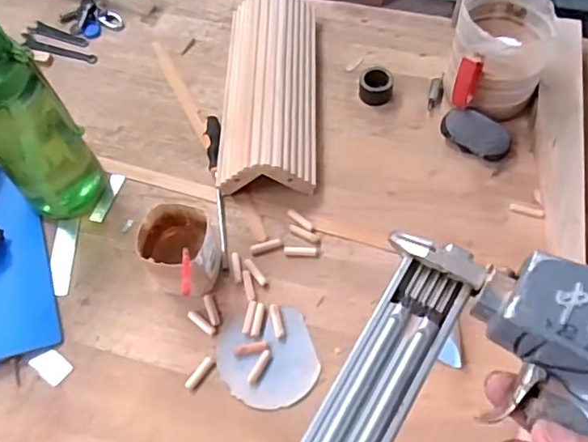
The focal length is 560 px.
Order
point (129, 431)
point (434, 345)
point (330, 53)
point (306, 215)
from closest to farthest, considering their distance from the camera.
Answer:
point (434, 345)
point (129, 431)
point (306, 215)
point (330, 53)

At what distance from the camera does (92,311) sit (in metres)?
0.671

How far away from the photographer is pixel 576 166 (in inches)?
26.74

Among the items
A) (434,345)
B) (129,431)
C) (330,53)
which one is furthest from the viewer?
(330,53)

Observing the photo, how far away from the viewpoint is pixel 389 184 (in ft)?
2.402

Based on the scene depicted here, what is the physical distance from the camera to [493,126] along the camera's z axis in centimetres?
72.1

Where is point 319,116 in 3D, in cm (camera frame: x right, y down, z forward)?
(3.6, -14.6, 78.9)

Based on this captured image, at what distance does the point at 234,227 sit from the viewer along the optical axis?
28.05 inches

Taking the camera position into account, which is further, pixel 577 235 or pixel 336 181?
pixel 336 181

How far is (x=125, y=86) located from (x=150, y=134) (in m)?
0.104

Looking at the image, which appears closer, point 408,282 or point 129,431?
point 408,282

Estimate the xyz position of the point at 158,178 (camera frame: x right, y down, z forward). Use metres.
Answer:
(-0.184, -0.058, 0.762)

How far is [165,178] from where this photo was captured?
29.98 inches

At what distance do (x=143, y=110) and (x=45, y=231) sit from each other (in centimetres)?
22.5

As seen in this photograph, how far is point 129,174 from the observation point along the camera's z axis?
30.16 inches

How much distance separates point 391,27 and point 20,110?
55.0 cm

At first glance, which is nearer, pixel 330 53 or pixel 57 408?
pixel 57 408

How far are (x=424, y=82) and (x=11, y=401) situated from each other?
663mm

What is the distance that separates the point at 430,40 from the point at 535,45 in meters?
0.198

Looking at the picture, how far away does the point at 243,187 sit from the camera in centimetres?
74.0

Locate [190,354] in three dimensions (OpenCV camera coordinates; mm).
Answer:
(-118, 153, 638)

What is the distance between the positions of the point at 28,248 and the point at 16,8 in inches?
18.98

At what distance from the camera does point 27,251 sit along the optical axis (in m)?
0.702
